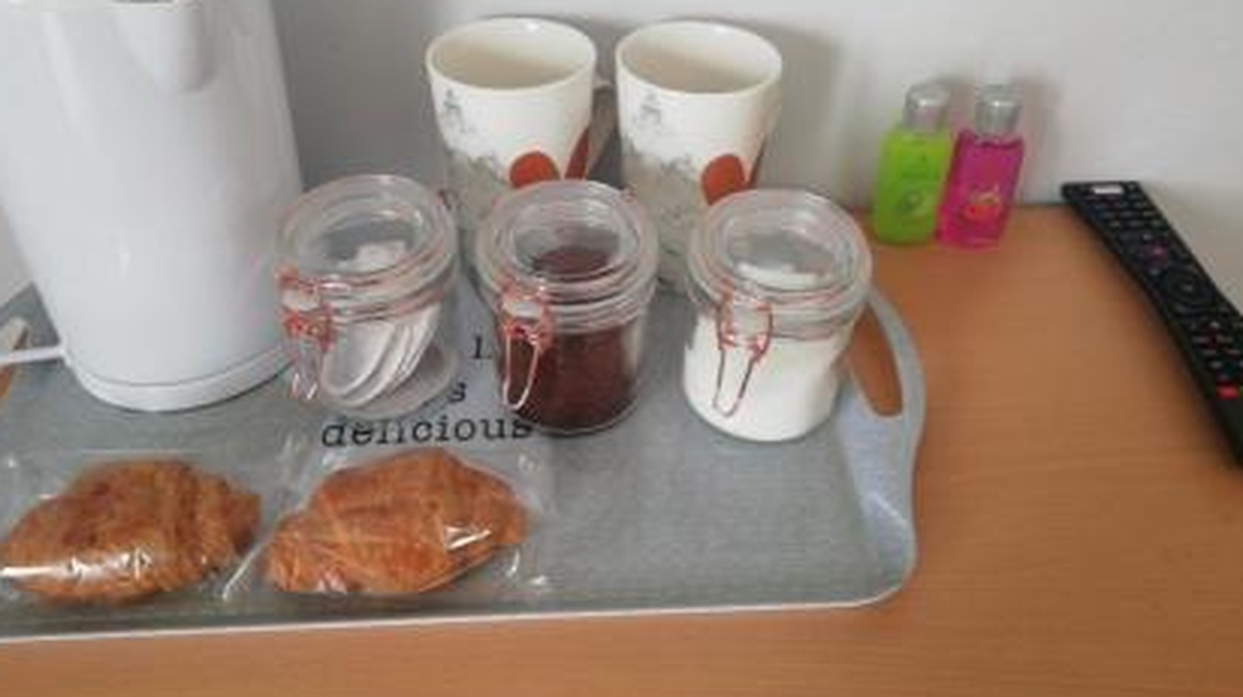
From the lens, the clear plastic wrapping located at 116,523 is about 18.8 in away.
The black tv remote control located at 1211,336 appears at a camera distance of 22.8 in.
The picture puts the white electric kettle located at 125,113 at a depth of 17.9 in.
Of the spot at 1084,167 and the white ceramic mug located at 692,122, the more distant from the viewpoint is the spot at 1084,167.
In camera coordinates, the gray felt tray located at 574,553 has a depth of 19.6 in.
